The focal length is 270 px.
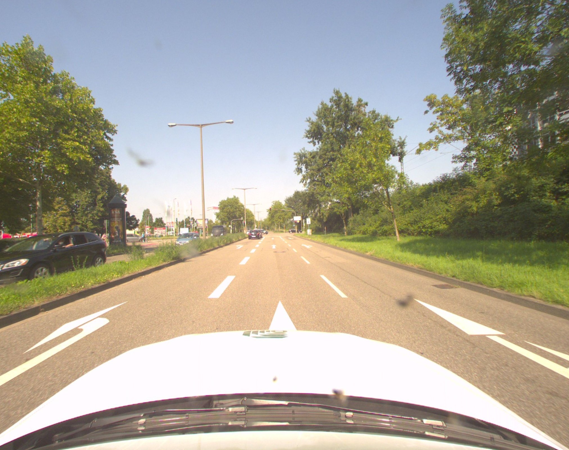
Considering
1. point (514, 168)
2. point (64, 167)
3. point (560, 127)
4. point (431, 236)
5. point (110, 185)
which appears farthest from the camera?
point (110, 185)

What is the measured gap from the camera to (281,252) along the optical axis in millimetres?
17446

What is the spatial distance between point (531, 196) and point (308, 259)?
11528mm

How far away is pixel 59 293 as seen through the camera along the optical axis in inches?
215

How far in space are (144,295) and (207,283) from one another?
5.91 feet

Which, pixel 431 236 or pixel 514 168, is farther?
pixel 431 236

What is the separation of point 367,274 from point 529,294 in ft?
12.9

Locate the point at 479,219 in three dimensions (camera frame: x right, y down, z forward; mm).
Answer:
(10429, -300, 15702)

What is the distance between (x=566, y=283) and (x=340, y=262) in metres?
7.02

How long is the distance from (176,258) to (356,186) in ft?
49.5

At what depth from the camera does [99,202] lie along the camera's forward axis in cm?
6462

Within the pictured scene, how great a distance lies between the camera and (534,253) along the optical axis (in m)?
9.91

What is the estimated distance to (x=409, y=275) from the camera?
8844mm

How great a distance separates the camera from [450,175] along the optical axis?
85.7ft

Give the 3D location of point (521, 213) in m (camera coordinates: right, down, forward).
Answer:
(10.93, -0.49, 13.69)

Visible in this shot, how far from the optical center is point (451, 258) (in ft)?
32.8

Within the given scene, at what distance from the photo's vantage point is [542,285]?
5874mm

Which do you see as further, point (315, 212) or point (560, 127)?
point (315, 212)

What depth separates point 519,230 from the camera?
530 inches

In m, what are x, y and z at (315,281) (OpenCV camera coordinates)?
(0.85, 1.61, 7.89)

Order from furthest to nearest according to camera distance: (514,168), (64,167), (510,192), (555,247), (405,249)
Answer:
(510,192), (64,167), (405,249), (555,247), (514,168)

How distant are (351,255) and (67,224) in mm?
69841

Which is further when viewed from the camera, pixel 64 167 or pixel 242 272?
pixel 64 167
